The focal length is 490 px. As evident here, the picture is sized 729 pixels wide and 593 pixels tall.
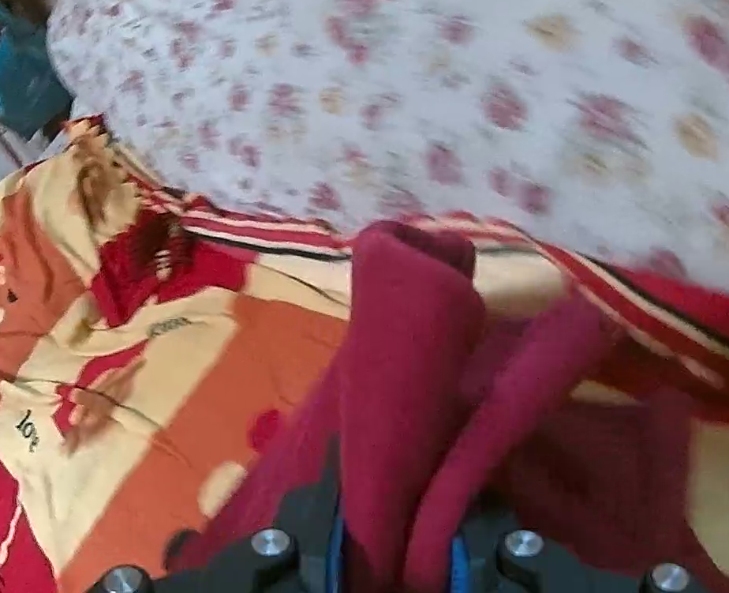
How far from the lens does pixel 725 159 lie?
0.660 feet

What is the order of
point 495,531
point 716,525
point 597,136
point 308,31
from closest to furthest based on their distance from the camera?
point 495,531
point 716,525
point 597,136
point 308,31

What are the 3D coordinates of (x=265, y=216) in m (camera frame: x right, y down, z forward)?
(-0.093, -0.075, 0.445)

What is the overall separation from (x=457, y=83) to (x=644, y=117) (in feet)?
0.39

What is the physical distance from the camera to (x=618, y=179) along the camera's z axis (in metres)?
0.24

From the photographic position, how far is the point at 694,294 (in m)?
0.23

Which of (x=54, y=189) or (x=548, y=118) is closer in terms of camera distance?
(x=548, y=118)

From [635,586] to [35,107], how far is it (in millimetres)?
1148

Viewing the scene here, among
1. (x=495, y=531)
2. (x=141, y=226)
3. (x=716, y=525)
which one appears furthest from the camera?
(x=141, y=226)

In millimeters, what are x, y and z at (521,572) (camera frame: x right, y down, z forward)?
(26, 47, 70)

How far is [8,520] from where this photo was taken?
33.3 centimetres

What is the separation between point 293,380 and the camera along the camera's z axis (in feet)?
1.07

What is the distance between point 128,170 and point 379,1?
1.309 feet

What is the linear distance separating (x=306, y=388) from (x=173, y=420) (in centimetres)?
11.0

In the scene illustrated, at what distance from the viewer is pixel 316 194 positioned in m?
0.39

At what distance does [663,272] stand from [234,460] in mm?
290

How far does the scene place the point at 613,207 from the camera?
0.25 m

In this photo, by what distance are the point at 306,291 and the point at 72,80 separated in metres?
0.62

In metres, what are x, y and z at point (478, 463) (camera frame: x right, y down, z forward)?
(0.022, 0.033, 0.090)

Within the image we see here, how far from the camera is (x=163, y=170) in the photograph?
20.37 inches

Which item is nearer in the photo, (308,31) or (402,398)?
(402,398)

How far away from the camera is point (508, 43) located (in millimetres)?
254

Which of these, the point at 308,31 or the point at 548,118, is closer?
the point at 548,118
